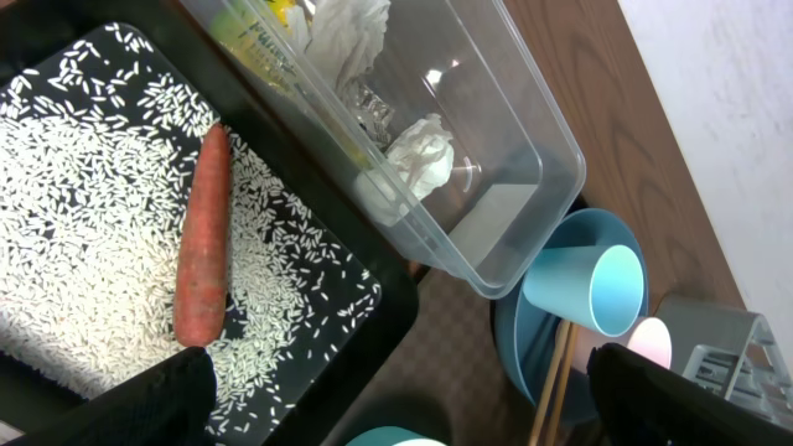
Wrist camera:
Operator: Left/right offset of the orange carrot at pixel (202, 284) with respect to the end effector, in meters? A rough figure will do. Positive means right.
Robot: -0.11
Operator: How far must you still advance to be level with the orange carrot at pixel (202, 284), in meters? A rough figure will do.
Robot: 0.12
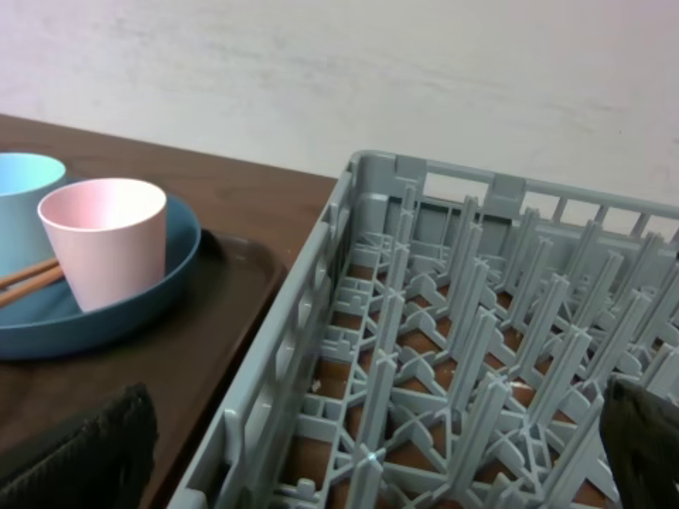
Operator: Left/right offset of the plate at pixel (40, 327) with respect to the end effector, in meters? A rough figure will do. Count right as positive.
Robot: -0.19
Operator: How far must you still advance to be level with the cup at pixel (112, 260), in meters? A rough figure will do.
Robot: 0.19
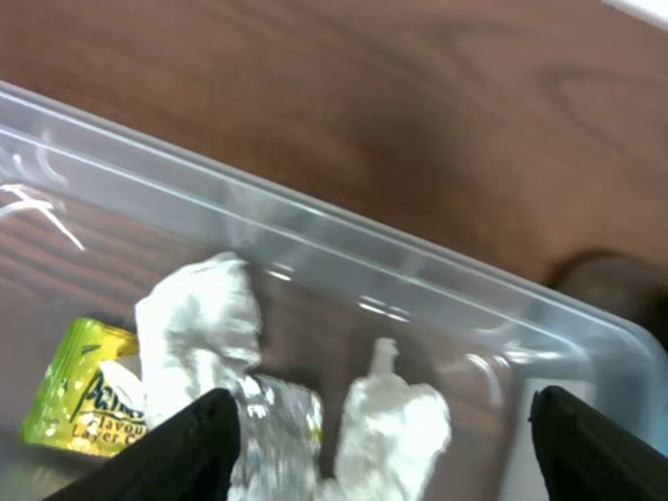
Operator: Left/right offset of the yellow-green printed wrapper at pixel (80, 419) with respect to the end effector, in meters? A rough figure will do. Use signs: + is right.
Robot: -0.13
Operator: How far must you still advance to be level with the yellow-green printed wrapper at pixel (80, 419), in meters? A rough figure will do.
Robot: 0.08
